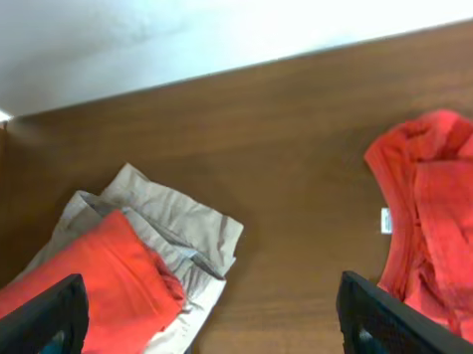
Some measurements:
- Which way must you shift to be aligned with the shirt near <472, 225>: left or right?
- With the gripper as reference, the shirt near <472, 225> sits to the right.
- What's the distance from my viewpoint to the shirt near <472, 225> (millimeters)?
- The distance from the camera to the shirt near <472, 225> is 374 mm.
